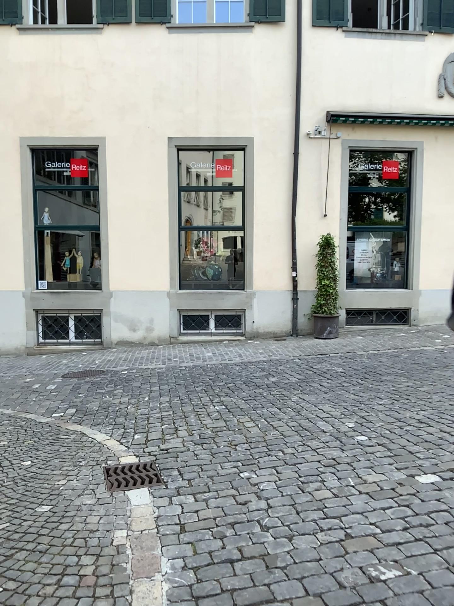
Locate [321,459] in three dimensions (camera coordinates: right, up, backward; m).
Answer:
(0.70, -1.18, -3.77)

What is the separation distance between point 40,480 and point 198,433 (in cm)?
147

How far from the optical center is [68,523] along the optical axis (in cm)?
297

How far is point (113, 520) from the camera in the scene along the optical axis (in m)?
2.99

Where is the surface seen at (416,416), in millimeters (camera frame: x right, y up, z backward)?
(1718, -1052, -4594)

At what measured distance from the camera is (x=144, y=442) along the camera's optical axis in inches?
174

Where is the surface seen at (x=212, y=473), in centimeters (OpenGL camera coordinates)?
(-11, -125, -365)

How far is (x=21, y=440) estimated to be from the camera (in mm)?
4539

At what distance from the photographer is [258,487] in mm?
3354

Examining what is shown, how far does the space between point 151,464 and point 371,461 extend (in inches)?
64.9

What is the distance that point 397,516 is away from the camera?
2.82m

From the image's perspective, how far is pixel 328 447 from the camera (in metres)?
4.01

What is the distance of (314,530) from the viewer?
2738mm

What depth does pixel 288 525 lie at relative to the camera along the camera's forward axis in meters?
2.81
